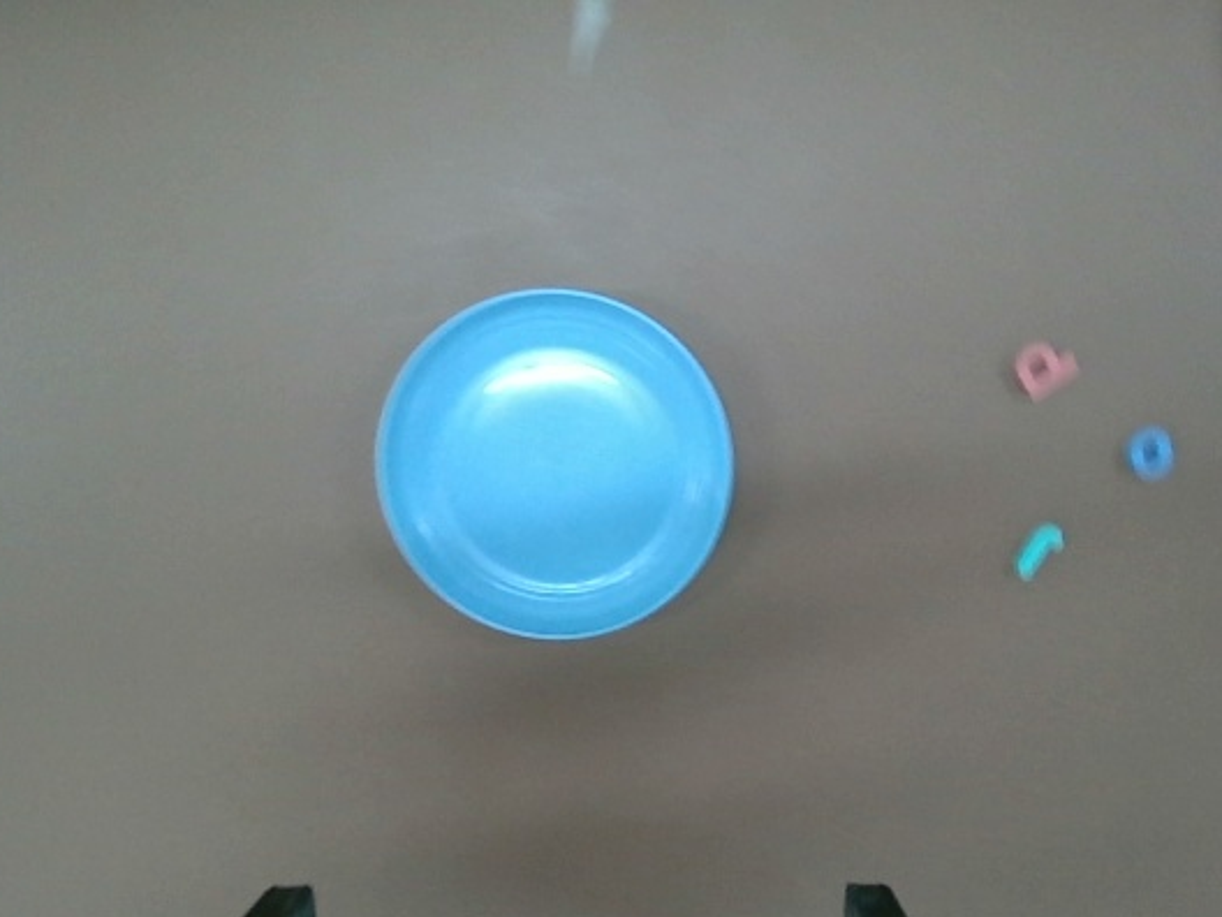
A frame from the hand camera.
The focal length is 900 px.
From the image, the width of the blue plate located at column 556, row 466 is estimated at 7.9 inches.
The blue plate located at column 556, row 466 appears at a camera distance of 20.6 inches.
